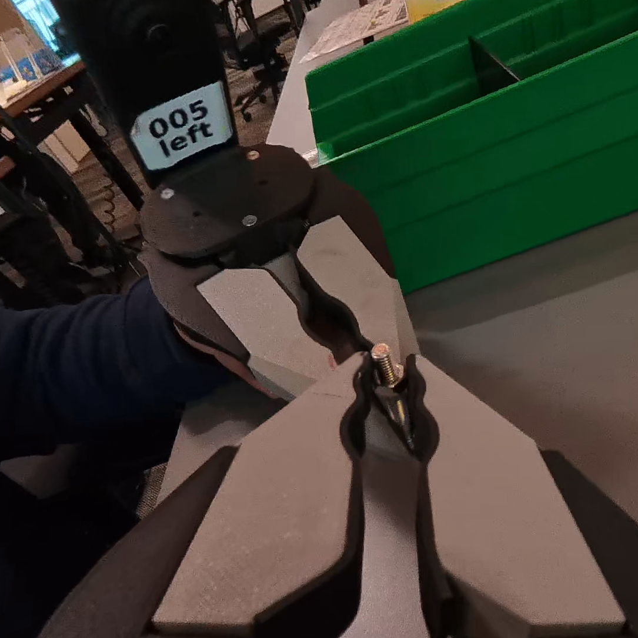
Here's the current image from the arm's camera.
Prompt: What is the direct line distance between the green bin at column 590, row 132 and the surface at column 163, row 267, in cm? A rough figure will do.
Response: About 22 centimeters

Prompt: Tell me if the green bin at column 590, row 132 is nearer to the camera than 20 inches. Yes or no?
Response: Yes

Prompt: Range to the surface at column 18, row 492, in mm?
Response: About 390 millimeters

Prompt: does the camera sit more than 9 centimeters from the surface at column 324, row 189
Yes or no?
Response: Yes

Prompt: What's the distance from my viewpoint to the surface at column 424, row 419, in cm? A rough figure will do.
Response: About 10 centimeters

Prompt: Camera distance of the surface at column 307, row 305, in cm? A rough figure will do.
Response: About 22 centimeters

